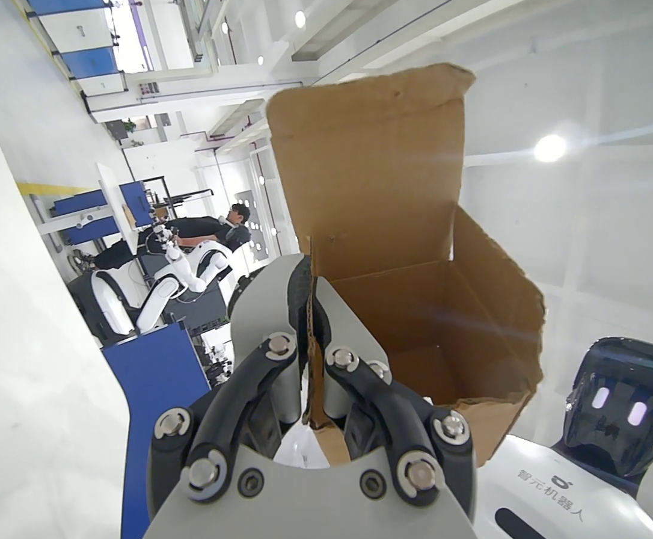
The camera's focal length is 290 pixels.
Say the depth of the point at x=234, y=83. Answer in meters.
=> 6.146
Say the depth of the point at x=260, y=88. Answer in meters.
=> 6.378
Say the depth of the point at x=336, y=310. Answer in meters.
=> 0.109
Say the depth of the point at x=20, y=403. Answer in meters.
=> 0.233
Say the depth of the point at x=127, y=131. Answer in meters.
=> 5.911
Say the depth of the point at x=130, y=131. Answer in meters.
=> 5.928
